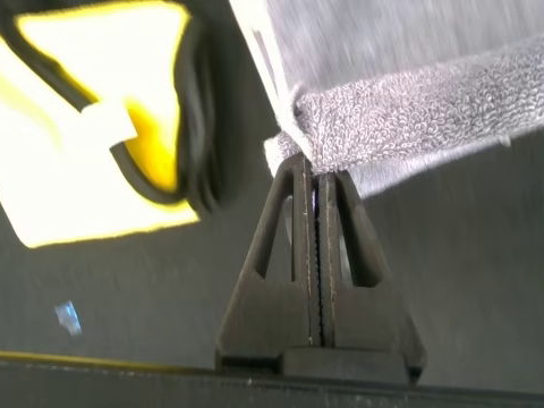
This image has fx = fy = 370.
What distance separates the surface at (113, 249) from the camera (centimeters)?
Depth: 27.6 centimeters.
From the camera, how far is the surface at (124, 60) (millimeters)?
Somewhere near 207 millimeters.
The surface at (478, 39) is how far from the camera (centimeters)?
Close to 21.4 centimeters.
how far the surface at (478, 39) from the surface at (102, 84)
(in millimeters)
Looks like 224 millimeters.
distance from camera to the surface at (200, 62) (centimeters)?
Looks like 20.5 centimeters.
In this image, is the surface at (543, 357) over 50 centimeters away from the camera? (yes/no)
No
